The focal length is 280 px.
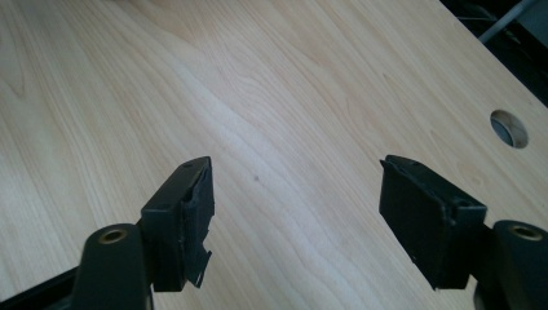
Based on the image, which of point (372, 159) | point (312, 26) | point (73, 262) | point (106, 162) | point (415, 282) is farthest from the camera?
point (312, 26)

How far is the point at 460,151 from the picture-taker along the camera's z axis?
0.912ft

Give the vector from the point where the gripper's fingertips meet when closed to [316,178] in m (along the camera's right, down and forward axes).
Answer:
(0.025, 0.013, 0.114)

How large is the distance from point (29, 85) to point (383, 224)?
283mm

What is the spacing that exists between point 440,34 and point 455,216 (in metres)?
0.373

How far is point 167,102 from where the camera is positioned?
0.722ft

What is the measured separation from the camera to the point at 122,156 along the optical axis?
0.638 ft

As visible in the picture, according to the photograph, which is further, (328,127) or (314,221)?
(328,127)

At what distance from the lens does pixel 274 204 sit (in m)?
0.209

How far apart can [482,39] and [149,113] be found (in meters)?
1.702

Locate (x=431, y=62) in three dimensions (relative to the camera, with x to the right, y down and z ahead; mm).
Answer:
(184, -107, 325)

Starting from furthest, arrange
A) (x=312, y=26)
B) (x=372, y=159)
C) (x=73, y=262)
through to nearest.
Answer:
1. (x=312, y=26)
2. (x=372, y=159)
3. (x=73, y=262)

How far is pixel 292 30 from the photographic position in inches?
11.38

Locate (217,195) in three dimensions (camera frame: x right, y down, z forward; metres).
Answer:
(-0.040, 0.029, 0.201)

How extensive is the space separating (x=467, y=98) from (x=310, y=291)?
0.277 m

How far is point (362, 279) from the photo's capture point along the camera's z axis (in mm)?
202

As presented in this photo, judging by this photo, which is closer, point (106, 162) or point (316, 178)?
point (106, 162)

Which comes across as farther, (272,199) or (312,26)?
(312,26)

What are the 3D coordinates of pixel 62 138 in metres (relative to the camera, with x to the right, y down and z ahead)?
(-0.143, -0.011, 0.190)

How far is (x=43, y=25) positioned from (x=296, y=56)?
8.36 inches

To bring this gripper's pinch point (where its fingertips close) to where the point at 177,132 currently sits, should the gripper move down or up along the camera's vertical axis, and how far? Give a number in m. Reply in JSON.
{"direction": "up", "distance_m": 0.023}

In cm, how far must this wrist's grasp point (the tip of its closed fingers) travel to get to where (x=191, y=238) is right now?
5.1

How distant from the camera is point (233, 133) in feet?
0.735

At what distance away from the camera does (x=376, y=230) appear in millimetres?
220

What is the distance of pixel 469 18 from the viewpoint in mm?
1526

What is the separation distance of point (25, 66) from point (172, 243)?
0.225 m

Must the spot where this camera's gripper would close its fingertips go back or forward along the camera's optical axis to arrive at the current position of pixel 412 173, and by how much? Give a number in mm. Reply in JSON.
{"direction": "back", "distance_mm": 30}
